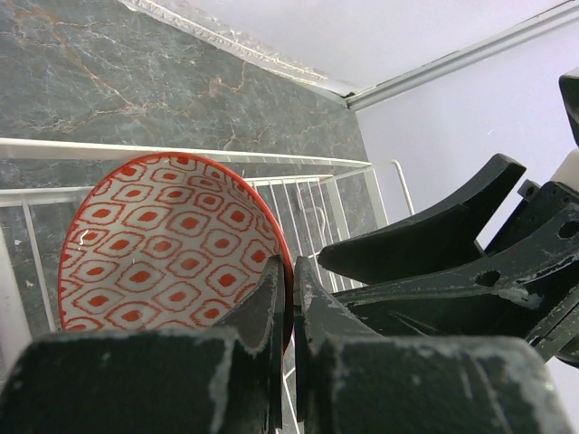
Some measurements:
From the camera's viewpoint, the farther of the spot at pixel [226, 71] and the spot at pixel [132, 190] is the spot at pixel [226, 71].
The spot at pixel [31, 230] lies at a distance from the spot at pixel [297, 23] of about 36.4 cm.
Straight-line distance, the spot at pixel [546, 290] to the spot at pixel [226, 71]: 38.1 cm.
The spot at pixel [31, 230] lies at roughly 20.1 cm from the camera.
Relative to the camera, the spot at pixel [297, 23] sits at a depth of 42.4 cm.
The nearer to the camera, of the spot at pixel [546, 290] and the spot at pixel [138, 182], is the spot at pixel [546, 290].
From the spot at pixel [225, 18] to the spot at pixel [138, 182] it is 28.5 cm.
